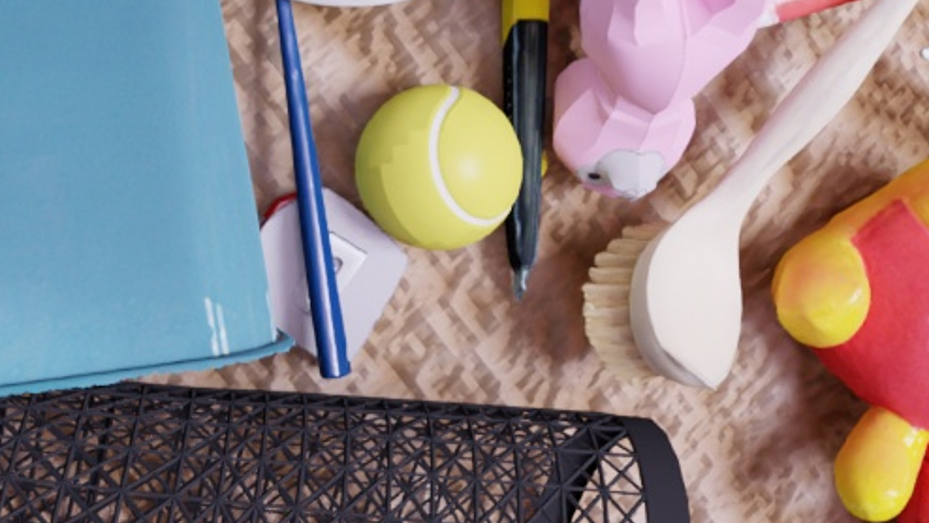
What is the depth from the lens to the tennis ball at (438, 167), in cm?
67.6
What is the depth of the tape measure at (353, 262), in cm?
68.9
